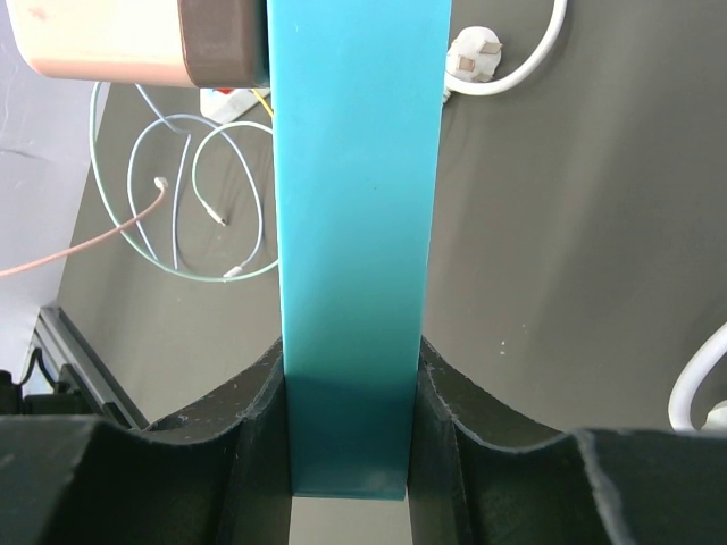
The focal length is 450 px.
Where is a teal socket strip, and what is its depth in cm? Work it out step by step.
Location: (353, 226)
Opposite edges: (278, 249), (428, 249)
Apparent size = 428 - 278 = 150 px
True size ~ 3.0 cm
Distance from the camera = focal length * true size / apparent size = 450 * 3.0 / 150 = 9.0 cm
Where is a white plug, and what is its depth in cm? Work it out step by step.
Location: (477, 55)
Opposite edges: (474, 26), (474, 82)
Apparent size = 82 - 26 = 56 px
True size ~ 3.1 cm
Distance from the camera = focal length * true size / apparent size = 450 * 3.1 / 56 = 24.9 cm
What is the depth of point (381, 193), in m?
0.09
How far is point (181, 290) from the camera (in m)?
0.48
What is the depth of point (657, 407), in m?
0.20
